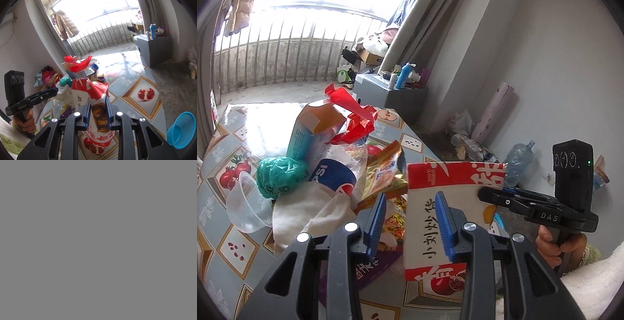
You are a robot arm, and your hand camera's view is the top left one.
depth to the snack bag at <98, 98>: 4 inches
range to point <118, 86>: 11 inches
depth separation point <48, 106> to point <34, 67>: 30 inches
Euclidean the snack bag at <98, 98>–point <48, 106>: 16 inches
